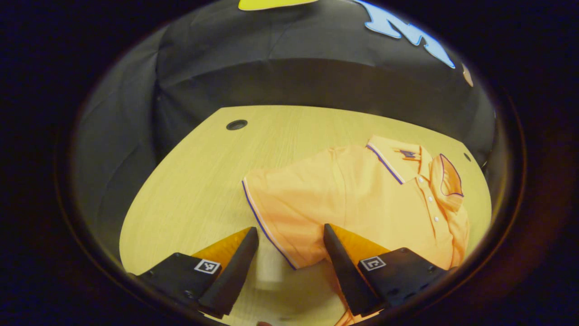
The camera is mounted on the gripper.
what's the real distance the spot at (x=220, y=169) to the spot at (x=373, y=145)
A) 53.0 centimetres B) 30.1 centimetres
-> B)
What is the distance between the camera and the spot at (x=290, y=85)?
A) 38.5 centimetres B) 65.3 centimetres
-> A)
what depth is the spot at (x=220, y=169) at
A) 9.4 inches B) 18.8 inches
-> A)
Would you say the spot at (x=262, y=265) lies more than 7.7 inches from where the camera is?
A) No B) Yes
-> A)
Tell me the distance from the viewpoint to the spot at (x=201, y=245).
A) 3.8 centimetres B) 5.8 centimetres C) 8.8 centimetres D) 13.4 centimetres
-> D)
